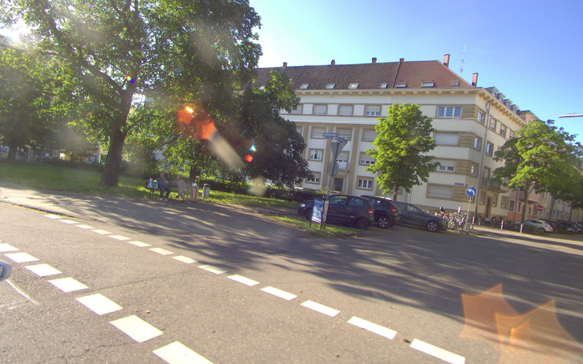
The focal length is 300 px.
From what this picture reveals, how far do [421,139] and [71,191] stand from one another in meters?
23.3

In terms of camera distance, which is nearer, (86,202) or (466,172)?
(86,202)

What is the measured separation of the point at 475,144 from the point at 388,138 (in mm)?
16657

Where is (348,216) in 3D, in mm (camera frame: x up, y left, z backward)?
(-1177, -2584, -13996)

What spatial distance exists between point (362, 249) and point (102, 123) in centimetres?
1390

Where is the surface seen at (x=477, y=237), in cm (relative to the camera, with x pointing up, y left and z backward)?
(-272, -1103, -1790)

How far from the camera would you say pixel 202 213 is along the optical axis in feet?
37.7

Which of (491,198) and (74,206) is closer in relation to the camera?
(74,206)

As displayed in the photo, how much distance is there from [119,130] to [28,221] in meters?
10.5

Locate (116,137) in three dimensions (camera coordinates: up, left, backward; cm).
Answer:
(269, 938, -1594)

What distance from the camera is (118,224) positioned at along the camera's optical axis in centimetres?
798

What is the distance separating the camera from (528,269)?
9037 mm

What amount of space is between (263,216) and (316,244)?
15.6 feet

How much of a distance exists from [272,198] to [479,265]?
19.3 metres

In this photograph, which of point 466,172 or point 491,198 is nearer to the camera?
point 466,172

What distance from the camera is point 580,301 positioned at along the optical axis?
6.11 metres

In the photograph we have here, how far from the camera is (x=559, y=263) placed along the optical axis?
448 inches

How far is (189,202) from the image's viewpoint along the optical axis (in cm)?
1422

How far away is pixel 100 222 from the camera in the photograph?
7844 mm

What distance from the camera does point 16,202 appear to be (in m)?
9.11

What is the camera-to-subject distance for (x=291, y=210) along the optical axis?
17.8 metres

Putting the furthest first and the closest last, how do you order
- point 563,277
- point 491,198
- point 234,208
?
point 491,198
point 234,208
point 563,277

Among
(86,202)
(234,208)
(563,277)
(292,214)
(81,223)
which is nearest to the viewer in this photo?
(81,223)
